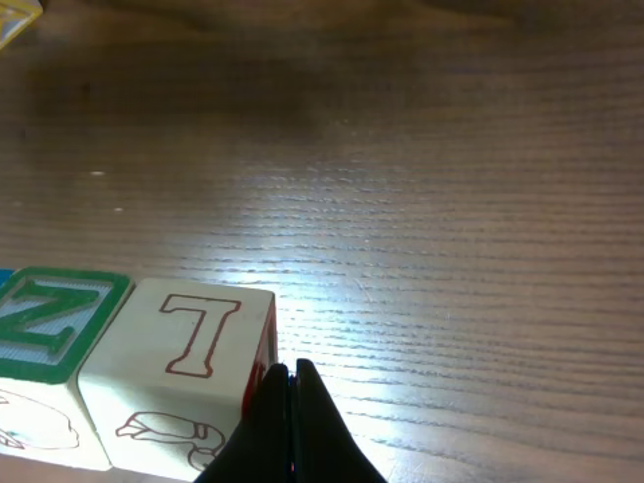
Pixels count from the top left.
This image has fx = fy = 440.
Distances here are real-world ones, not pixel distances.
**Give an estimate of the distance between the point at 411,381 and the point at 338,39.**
5.5 inches

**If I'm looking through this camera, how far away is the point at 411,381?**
7.5 inches

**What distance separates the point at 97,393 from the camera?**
2.9 inches

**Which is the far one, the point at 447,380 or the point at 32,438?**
The point at 447,380

